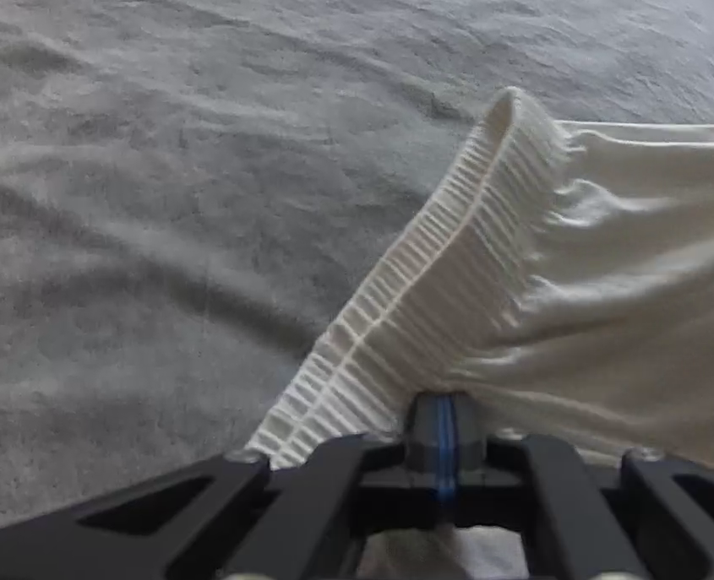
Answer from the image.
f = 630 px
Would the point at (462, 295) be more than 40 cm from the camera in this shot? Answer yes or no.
no
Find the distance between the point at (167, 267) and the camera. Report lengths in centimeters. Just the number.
15.5
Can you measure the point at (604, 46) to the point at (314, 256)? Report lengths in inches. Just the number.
9.2
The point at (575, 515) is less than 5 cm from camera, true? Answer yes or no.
no
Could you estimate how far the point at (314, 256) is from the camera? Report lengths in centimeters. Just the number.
16.9
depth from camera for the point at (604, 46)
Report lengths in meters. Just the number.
0.305
